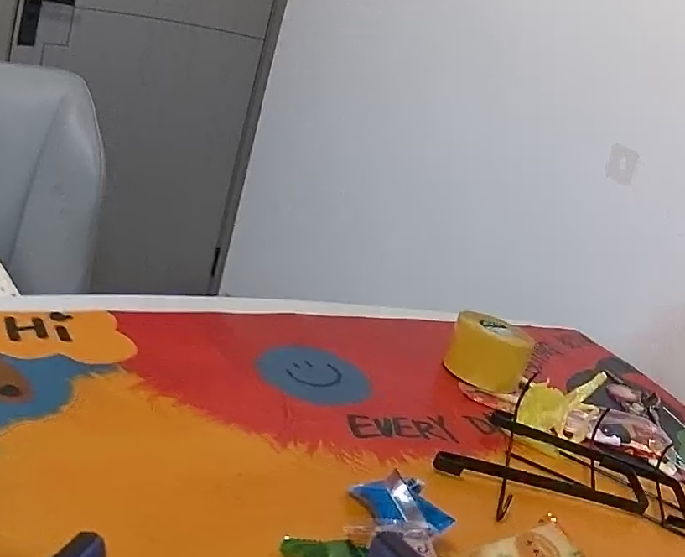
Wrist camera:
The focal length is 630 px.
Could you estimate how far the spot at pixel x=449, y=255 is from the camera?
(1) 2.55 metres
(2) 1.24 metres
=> (2)
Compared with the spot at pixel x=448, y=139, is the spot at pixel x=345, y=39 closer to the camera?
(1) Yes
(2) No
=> (2)
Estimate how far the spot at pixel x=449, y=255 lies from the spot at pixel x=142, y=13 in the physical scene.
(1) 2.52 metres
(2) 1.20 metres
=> (2)
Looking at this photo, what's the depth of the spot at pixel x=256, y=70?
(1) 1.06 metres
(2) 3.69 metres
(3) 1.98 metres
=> (3)
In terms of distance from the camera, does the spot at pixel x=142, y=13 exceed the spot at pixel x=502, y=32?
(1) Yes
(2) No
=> (1)
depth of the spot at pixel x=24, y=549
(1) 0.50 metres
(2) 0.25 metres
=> (2)
